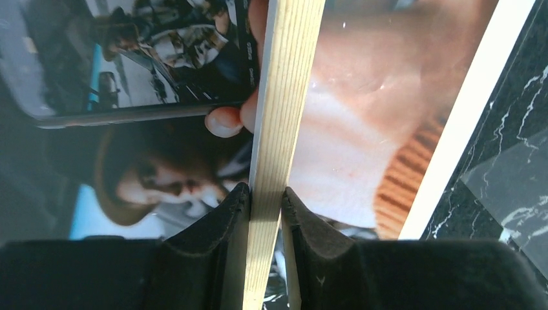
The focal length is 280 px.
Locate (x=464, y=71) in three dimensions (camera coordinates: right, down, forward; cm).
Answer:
(9.3, -4.1, 13.2)

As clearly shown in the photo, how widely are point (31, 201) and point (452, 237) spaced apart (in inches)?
10.96

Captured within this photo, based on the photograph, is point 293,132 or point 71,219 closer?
point 293,132

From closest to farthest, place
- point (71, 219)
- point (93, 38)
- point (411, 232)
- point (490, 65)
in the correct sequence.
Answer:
point (93, 38) → point (490, 65) → point (71, 219) → point (411, 232)

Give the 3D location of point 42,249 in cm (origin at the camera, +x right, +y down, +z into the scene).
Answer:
(-2.7, 1.1, 3.2)

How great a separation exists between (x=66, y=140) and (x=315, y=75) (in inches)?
4.86

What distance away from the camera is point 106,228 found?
169 millimetres

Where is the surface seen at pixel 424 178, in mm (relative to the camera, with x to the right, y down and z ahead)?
(93, 13, 167)

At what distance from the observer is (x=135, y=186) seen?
15.4 centimetres

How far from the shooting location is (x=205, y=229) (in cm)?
8.9

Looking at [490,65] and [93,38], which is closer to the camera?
[93,38]

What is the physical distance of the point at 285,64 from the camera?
0.105 m

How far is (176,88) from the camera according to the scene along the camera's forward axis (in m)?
0.125

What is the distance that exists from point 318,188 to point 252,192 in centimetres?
4.8

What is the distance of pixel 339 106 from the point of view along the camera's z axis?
0.448 feet

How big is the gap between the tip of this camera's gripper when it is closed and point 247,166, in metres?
0.016

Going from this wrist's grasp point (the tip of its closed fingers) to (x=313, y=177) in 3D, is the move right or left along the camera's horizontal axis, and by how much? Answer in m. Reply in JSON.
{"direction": "right", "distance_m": 0.028}

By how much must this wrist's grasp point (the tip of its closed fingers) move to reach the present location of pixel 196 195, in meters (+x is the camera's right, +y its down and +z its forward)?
(-0.039, 0.004, 0.011)

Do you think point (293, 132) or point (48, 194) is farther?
point (48, 194)

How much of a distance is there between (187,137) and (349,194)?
0.100 metres

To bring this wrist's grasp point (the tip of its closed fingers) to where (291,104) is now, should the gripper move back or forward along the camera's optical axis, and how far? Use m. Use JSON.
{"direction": "back", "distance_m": 0.036}

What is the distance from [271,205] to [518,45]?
140mm

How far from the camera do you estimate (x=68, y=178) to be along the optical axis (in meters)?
0.147

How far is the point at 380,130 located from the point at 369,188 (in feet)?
0.132

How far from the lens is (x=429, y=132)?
149mm

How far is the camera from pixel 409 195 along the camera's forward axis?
0.570 ft

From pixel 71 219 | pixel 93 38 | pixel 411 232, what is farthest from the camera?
pixel 411 232
